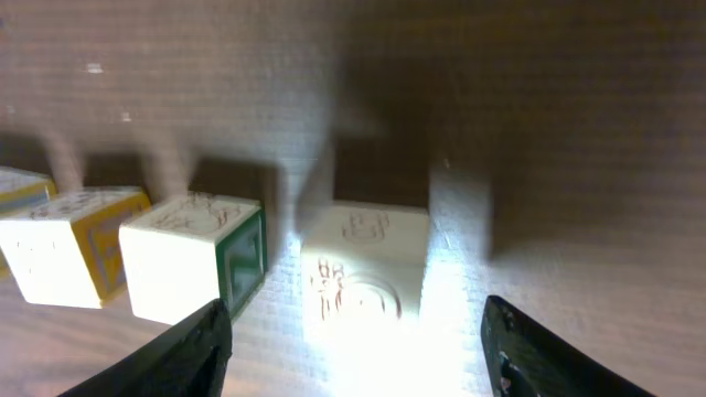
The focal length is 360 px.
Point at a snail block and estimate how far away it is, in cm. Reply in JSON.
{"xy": [194, 244], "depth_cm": 9.1}
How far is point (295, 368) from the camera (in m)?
0.14
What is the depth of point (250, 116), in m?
0.11
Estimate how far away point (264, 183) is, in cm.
11.6
